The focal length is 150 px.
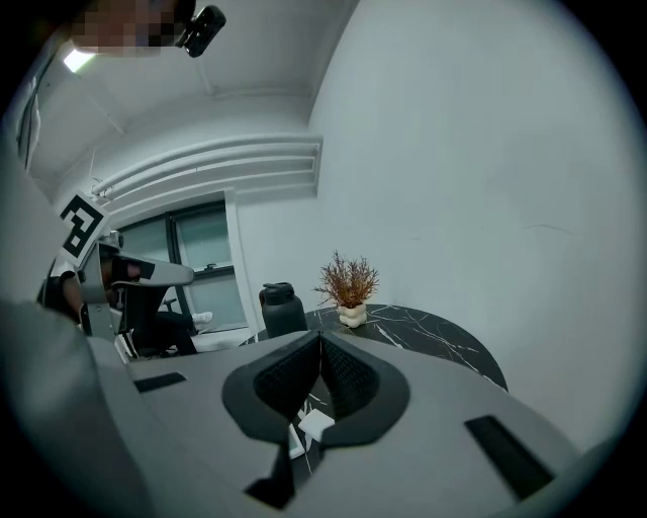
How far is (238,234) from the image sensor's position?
1522 millimetres

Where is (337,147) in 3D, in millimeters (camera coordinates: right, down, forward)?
(106, -843, 1012)

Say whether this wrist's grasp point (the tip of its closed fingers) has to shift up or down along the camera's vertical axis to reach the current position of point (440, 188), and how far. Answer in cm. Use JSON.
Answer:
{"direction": "up", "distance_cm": 28.3}

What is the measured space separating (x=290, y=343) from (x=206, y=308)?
2376 millimetres

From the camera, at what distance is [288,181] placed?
64.61 inches

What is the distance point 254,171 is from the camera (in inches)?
59.17

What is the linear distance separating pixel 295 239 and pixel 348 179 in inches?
37.13

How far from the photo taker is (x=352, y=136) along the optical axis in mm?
801

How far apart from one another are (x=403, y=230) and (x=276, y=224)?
4.532 ft

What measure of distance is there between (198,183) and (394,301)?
7.096 ft

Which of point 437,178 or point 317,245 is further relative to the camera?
point 317,245

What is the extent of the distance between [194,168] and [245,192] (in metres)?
0.60

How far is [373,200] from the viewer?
768 mm

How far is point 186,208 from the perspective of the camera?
1529mm

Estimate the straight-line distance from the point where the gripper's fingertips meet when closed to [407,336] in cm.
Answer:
47.4

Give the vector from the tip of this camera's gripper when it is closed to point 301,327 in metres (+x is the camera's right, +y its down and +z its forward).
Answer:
(-0.062, 0.171, 0.356)

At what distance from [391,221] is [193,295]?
2.41 metres

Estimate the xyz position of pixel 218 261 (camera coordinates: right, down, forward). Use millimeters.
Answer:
(-1367, 50, 1771)

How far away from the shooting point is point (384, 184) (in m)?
0.66

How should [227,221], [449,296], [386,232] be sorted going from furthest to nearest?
[227,221] → [386,232] → [449,296]

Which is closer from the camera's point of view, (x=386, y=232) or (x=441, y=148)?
(x=441, y=148)

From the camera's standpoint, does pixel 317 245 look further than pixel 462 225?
Yes

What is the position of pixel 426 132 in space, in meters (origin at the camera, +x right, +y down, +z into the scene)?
(0.359, -0.439, 0.381)

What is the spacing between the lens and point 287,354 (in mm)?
73

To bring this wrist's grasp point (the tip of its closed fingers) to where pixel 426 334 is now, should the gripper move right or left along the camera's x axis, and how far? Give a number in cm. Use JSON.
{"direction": "right", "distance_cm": 34.3}

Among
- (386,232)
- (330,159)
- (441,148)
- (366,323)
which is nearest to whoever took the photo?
(441,148)

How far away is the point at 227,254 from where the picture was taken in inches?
70.77
